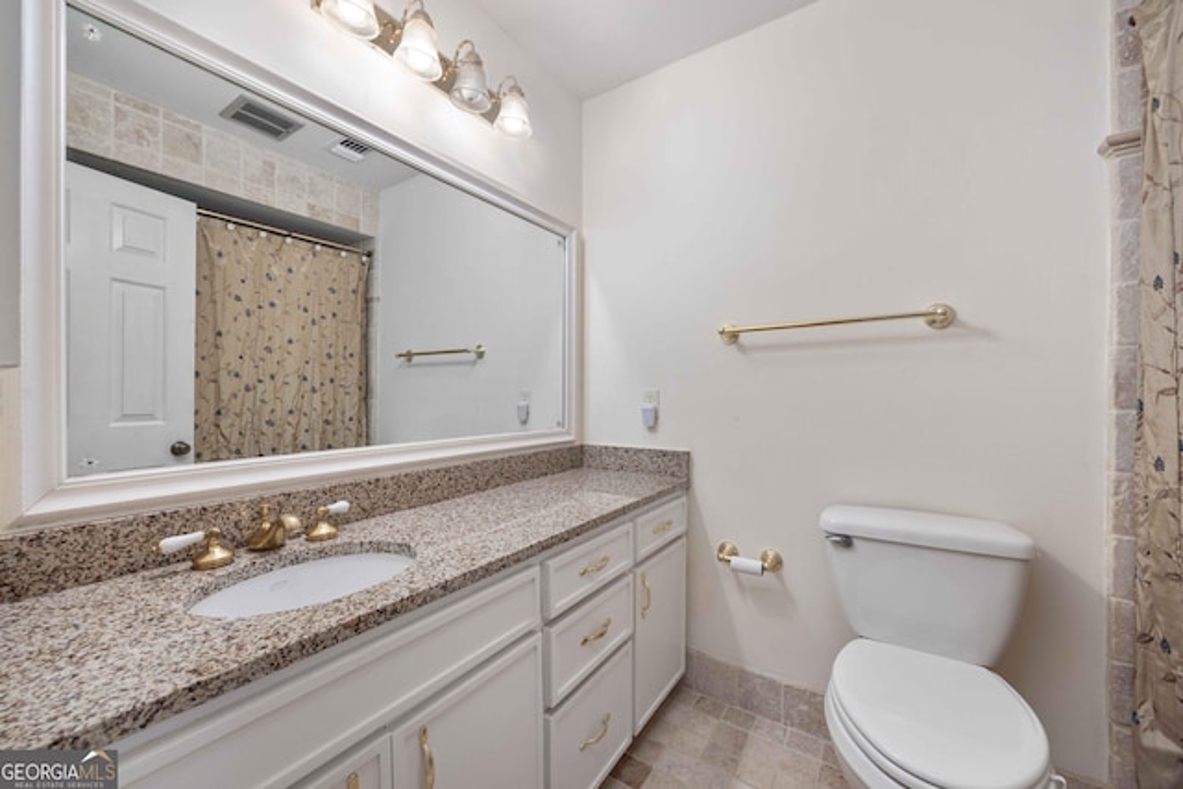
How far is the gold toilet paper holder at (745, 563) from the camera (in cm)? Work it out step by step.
Endpoints: (715, 553), (783, 565)
True size ≈ 24.0 cm
Size in the image = √((783 - 715)² + (565 - 553)²) = 69 px
Focal length ≈ 460 px
Depth = focal length × true size / size in the image = 460 × 24.0 / 69 = 160.0 cm
